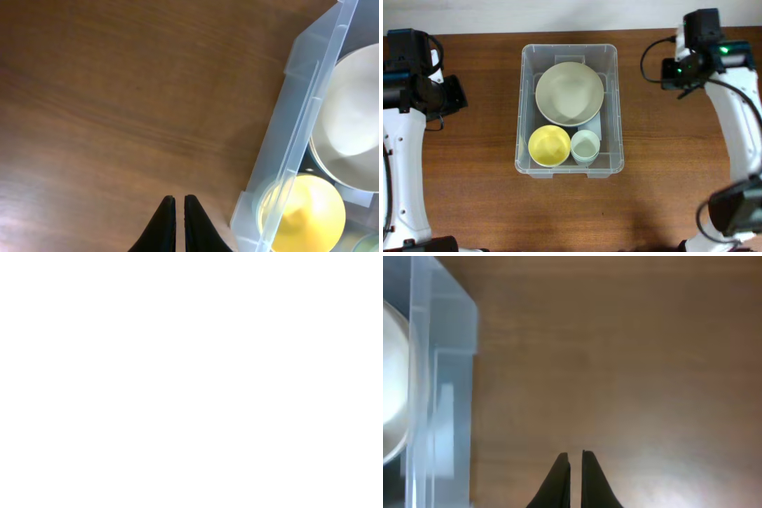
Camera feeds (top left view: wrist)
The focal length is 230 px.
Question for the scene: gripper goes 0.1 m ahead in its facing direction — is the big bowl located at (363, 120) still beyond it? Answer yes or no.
Yes
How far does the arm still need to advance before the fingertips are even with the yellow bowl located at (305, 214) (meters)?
0.177 m
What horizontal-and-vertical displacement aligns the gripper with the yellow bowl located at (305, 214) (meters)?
0.186 m to the right; 0.197 m down
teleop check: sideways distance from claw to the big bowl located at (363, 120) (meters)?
0.284 m to the right
